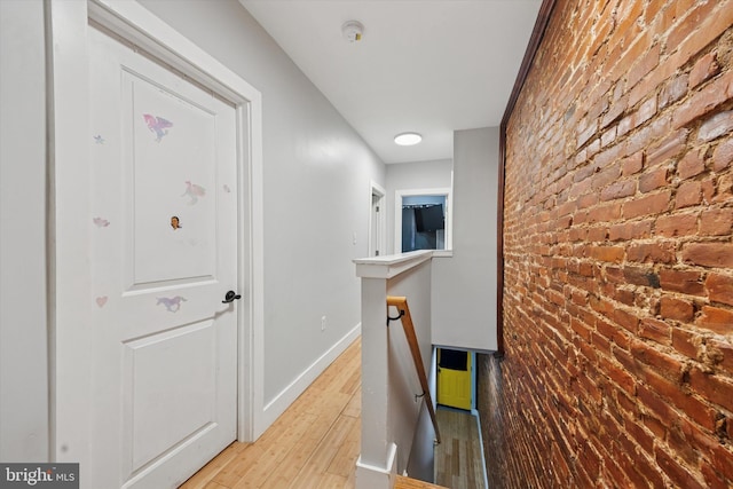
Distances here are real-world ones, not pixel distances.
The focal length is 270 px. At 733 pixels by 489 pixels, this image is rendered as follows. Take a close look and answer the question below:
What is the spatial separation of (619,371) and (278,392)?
5.85ft

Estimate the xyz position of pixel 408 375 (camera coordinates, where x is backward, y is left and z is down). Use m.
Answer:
(-2.01, -0.31, 0.96)

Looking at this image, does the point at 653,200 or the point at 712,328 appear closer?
the point at 712,328

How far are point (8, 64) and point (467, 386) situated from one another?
16.5ft

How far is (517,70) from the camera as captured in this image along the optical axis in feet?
6.79

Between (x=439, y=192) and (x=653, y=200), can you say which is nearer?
(x=653, y=200)

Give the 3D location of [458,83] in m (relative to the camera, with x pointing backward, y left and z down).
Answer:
(-2.26, -0.77, -1.34)

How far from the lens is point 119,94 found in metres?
1.04

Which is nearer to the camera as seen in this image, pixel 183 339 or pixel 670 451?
pixel 670 451

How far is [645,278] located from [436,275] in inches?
103

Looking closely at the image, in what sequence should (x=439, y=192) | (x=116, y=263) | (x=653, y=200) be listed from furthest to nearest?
(x=439, y=192), (x=116, y=263), (x=653, y=200)

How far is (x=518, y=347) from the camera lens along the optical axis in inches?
84.9

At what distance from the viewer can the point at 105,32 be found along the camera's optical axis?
100 centimetres

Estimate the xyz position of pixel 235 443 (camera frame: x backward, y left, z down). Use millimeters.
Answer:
(-1555, 748, 1137)

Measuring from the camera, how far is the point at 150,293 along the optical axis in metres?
1.16

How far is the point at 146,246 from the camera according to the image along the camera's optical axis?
44.8 inches

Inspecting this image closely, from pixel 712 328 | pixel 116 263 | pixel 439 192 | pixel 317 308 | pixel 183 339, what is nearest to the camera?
pixel 712 328

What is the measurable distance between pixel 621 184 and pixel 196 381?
1.91 m

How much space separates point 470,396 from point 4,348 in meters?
4.75

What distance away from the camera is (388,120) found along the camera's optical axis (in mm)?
3004

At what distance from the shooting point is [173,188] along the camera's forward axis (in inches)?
48.4

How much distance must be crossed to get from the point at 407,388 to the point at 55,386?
1782 mm

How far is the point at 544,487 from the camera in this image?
1.36 metres
